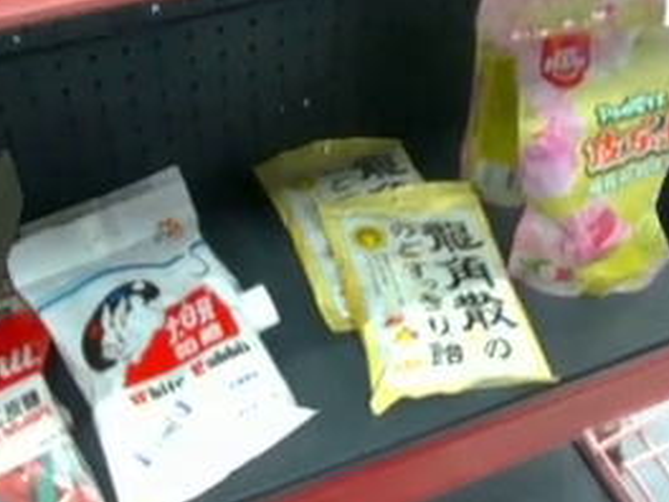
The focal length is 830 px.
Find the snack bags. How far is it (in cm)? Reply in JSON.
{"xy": [437, 282], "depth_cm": 60.9}
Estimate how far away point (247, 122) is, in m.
0.693
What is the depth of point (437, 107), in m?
0.764
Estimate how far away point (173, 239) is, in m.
0.607
